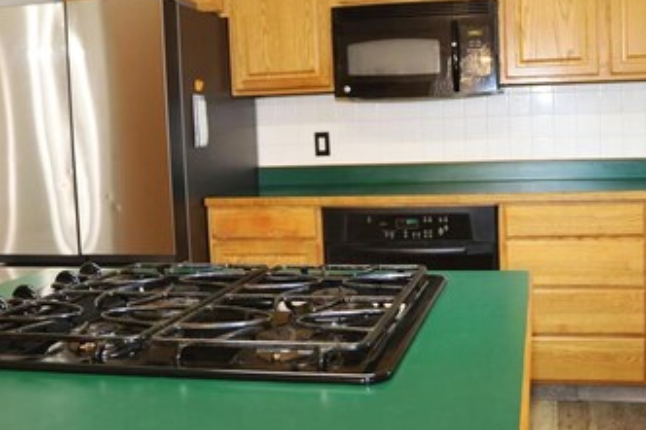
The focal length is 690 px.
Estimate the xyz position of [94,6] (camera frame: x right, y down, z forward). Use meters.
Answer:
(-0.93, -0.86, 2.95)

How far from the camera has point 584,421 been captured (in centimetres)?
263

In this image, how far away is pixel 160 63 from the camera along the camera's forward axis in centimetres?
287

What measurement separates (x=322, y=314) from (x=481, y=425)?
15.2 inches

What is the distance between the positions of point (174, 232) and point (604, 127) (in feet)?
6.54

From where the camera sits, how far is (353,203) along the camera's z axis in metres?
2.92

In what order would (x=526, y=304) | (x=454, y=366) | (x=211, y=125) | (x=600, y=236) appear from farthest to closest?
1. (x=211, y=125)
2. (x=600, y=236)
3. (x=526, y=304)
4. (x=454, y=366)

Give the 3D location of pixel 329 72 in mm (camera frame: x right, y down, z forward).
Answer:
(37, -663, 3204)

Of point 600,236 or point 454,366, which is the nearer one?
point 454,366

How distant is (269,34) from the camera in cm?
325

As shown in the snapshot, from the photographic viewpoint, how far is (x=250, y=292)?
1231mm

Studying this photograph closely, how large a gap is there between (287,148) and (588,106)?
1524mm

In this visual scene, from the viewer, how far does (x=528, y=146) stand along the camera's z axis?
3.21 metres

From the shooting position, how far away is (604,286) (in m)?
2.68

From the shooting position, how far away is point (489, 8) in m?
2.87

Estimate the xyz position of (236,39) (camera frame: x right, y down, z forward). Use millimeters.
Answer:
(-399, -829, 3299)

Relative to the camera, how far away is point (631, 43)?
2.79m

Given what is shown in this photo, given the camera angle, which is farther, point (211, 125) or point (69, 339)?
point (211, 125)

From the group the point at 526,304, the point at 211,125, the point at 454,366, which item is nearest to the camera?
the point at 454,366

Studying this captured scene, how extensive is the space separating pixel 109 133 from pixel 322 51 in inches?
38.6

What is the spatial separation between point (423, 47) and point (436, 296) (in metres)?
2.00

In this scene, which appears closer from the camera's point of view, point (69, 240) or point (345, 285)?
point (345, 285)

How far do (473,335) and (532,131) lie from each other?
7.96 ft
